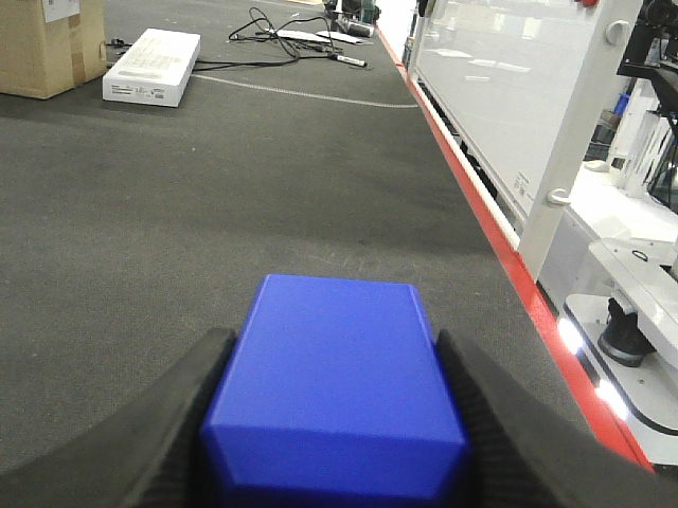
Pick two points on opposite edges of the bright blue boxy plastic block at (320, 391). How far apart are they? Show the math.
Physical size ≈ 4.2 cm
Edge pixels: (216, 391), (447, 391)
Apparent size = 447 - 216 = 231 px
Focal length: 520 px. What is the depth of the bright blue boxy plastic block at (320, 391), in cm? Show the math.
Distance from the camera = focal length * physical size / apparent size = 520 * 4.2 / 231 = 9.5 cm
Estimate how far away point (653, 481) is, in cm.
7.7
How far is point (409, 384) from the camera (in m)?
0.097
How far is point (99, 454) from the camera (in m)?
0.073
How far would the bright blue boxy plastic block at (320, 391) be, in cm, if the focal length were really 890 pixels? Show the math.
Distance from the camera = focal length * physical size / apparent size = 890 * 4.2 / 231 = 16.2 cm
